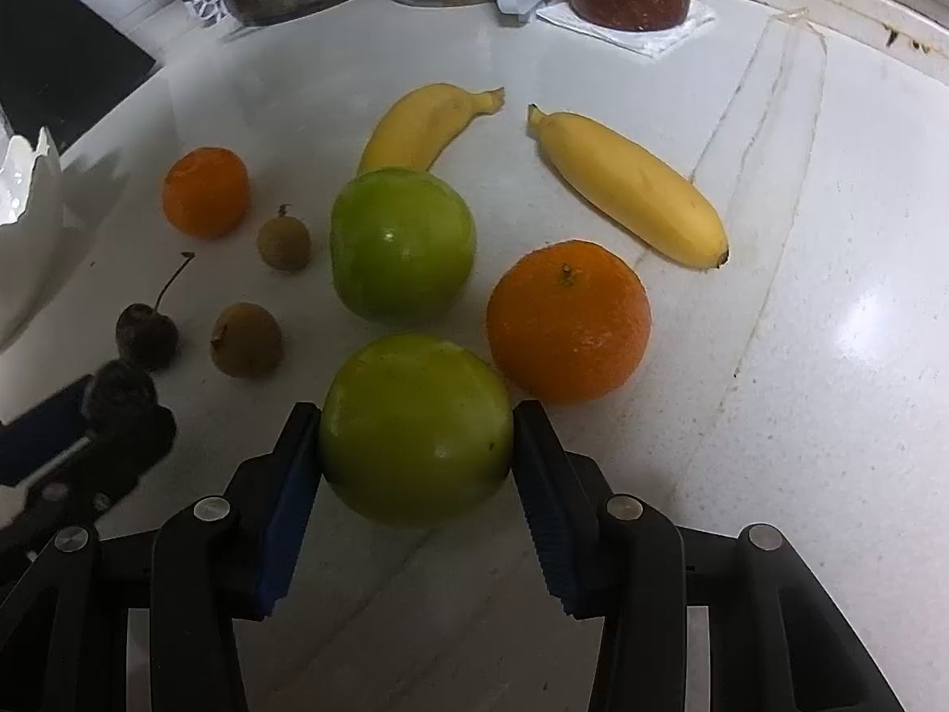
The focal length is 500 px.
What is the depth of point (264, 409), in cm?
16.8
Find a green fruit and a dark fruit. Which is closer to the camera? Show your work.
Green fruit: pixel (415, 428), depth: about 10.0 cm
Dark fruit: pixel (245, 334), depth: about 16.4 cm
Compare the depths: 10.0 < 16.4
Closer: green fruit
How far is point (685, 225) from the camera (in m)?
0.149
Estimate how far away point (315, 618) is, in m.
0.119
